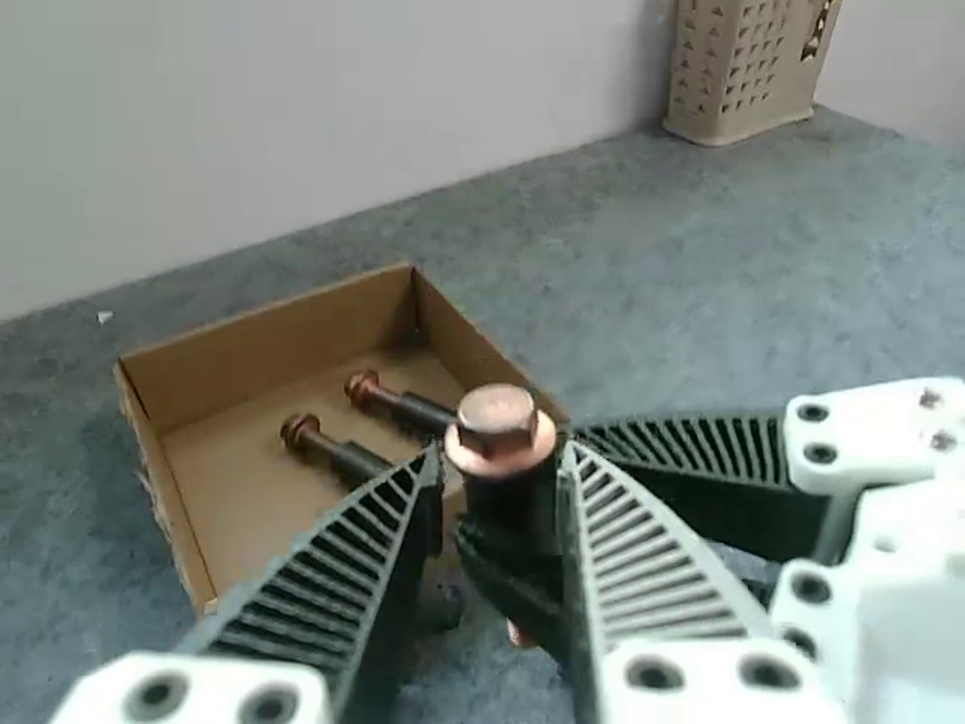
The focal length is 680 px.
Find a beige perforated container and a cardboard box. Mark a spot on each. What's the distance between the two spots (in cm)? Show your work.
Beige perforated container: at (748, 56), depth ≈ 54.7 cm
Cardboard box: at (208, 395), depth ≈ 34.4 cm
Offset across the image ≈ 43.8 cm
Depth offset = 54.7 − 34.4 = 20.3 cm
Straight-line distance = √(offset across the image² + depth offset²) = √(43.8² + 20.3²) = 48.3 cm
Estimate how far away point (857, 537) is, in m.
0.106
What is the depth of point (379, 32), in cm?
44.7
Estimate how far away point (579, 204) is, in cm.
51.9
